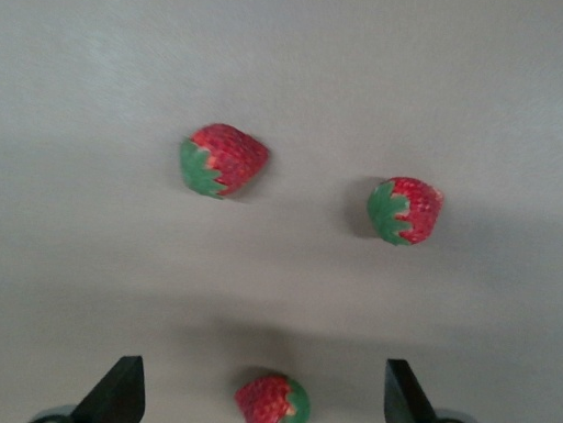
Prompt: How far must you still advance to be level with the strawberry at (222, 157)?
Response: Around 0.7 in.

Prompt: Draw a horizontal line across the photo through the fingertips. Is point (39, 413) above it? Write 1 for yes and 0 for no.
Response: 0.

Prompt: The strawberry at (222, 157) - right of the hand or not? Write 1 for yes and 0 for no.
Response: 0

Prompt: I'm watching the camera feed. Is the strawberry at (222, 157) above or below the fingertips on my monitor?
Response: Above.

